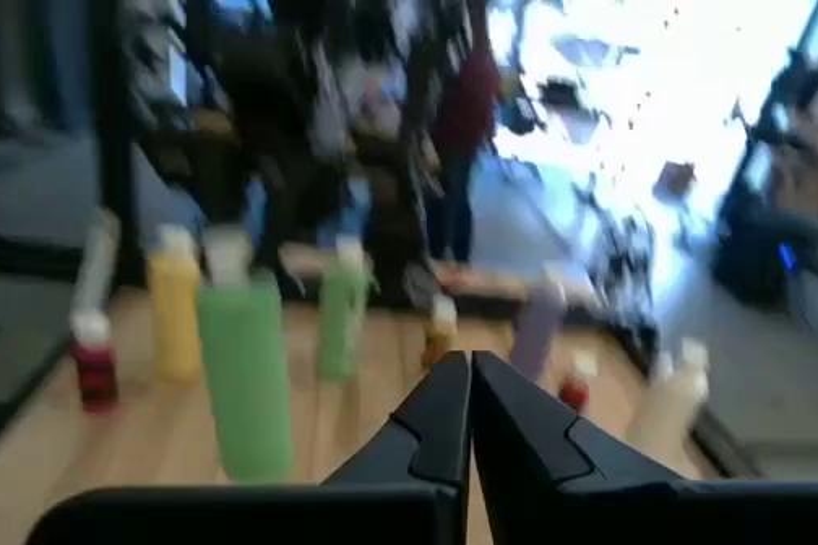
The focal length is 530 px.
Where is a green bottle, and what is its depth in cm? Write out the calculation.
Location: (241, 302)
Opposite edges: (204, 359), (284, 351)
Size in the image = √((284 − 204)² + (359 − 351)²) = 80 px
Physical size ≈ 4.7 cm
Distance from the camera = focal length × physical size / size in the image = 530 × 4.7 / 80 = 31.1 cm
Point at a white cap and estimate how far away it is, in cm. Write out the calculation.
Location: (226, 240)
Opposite edges: (206, 254), (250, 254)
Size in the image = 250 − 206 = 44 px
Physical size ≈ 2.4 cm
Distance from the camera = focal length × physical size / size in the image = 530 × 2.4 / 44 = 28.9 cm
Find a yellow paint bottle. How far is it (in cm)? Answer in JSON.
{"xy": [176, 276], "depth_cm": 51.7}
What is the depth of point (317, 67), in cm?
31.2
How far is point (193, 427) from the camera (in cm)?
51.7
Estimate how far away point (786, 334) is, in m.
3.007
